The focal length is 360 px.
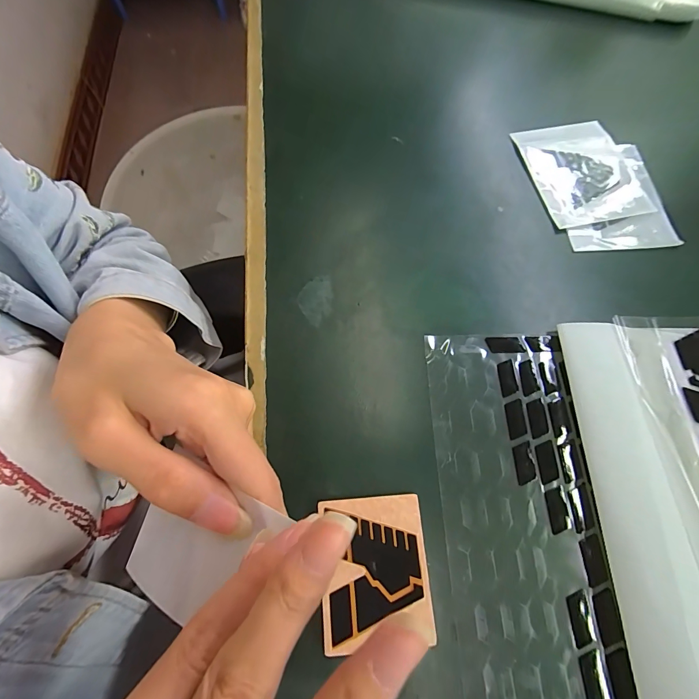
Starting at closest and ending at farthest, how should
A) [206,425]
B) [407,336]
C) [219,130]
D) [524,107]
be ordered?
[206,425] < [524,107] < [407,336] < [219,130]

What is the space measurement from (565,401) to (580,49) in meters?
0.401

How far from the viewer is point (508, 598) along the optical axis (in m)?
0.183

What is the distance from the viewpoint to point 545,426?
216mm

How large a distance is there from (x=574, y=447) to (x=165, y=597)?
22.2 centimetres

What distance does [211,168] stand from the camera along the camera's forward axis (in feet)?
2.556

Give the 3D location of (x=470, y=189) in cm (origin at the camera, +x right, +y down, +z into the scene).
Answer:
(17.9, -23.8, 53.7)

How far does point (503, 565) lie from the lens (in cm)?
18.9

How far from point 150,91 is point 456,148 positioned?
1797 mm

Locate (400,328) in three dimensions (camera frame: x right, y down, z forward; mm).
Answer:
(93, -38, 650)

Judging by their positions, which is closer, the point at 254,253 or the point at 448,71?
the point at 254,253

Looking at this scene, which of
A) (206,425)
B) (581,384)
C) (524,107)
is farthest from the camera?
(524,107)

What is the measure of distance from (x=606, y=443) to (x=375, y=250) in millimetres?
499

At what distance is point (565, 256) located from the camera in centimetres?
50.5

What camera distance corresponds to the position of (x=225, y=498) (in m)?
0.130

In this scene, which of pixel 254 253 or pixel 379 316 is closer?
pixel 254 253

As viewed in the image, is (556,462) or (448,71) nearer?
(556,462)

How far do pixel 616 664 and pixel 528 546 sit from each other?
62 millimetres

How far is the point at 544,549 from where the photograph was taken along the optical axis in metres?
0.192

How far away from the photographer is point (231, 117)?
0.725m

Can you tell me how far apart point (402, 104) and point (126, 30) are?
1784 mm

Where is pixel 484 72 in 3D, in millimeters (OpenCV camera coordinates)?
(161, -330, 434)

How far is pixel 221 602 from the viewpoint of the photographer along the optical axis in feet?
0.343
